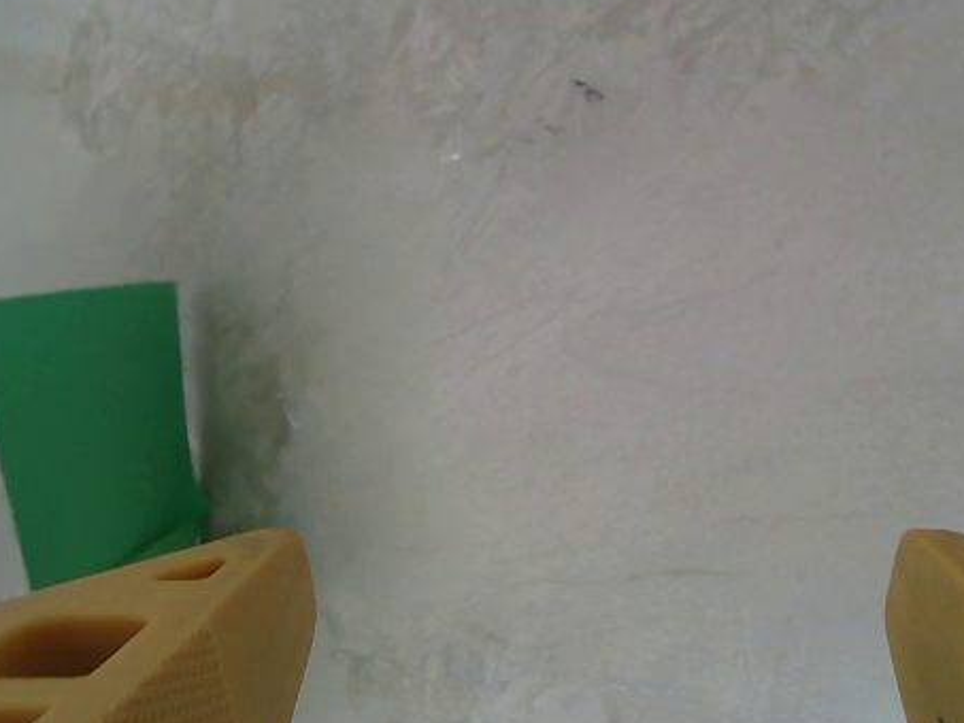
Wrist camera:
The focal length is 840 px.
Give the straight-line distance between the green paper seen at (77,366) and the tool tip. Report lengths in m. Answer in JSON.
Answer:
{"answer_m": 0.274}
